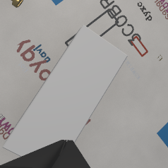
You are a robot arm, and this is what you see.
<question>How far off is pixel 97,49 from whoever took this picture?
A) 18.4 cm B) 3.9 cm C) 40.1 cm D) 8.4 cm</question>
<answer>A</answer>
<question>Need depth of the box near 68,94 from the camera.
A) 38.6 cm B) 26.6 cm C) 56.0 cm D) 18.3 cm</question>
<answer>D</answer>
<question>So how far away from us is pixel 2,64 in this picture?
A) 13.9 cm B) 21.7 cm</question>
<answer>B</answer>
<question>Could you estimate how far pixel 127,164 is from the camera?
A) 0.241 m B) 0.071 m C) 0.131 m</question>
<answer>A</answer>
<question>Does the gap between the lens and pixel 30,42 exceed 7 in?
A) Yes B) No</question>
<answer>A</answer>
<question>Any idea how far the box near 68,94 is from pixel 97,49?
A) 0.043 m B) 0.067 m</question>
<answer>A</answer>
